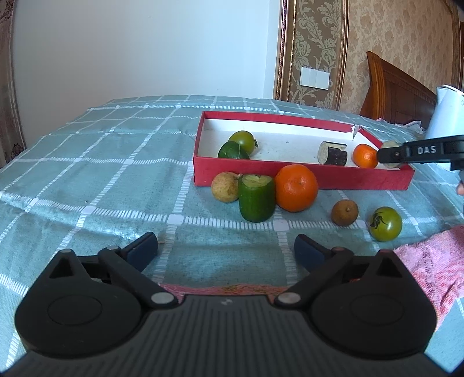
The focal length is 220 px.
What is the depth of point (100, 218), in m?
0.170
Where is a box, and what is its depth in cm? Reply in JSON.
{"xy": [338, 178], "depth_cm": 22.2}
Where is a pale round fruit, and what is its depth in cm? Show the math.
Pixel: (224, 190)
Edge pixels: (224, 202), (225, 171)
Span in the image = √((225 - 224)² + (202 - 171)²) = 31 px
Real span ≈ 2.9 cm
Distance = focal length × real span / span in the image = 220 × 2.9 / 31 = 20.6 cm
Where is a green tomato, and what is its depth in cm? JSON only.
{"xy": [385, 223], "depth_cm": 14.9}
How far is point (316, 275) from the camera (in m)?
0.072
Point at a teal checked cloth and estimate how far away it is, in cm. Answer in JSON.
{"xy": [101, 173], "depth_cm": 23.5}
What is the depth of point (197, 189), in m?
0.220
